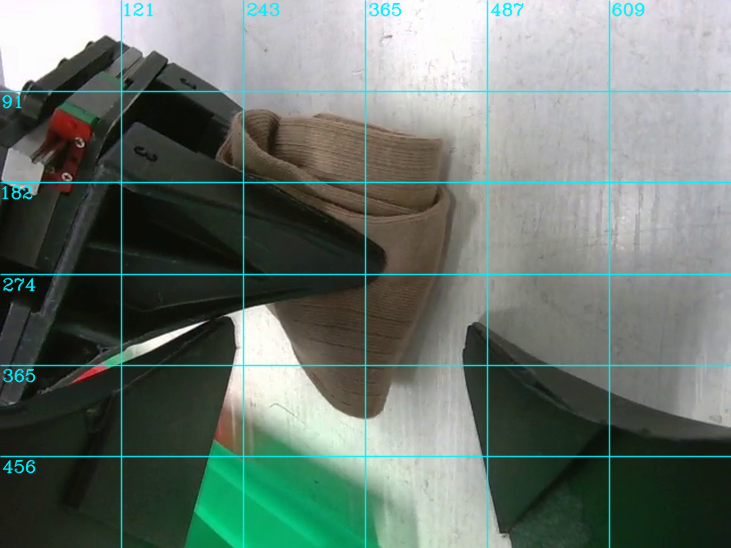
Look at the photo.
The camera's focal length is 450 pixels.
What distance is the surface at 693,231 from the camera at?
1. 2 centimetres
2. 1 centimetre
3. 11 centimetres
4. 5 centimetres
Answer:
3.
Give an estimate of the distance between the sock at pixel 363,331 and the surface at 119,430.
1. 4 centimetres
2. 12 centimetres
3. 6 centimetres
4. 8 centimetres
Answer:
4.
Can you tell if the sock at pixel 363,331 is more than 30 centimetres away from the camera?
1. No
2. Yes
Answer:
1.
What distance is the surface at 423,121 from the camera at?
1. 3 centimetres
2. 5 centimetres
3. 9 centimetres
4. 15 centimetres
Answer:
4.
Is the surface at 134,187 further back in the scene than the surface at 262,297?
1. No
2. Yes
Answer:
1.
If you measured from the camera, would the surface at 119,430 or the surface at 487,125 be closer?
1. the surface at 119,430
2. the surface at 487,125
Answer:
1.
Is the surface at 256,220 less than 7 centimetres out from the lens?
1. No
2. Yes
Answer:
1.
